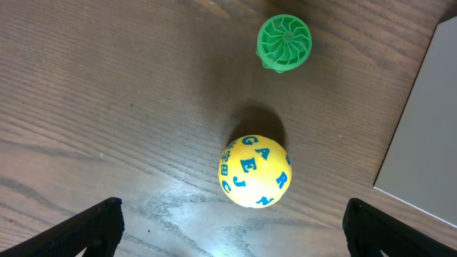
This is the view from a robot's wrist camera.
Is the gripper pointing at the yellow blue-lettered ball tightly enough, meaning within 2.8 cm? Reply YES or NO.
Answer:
NO
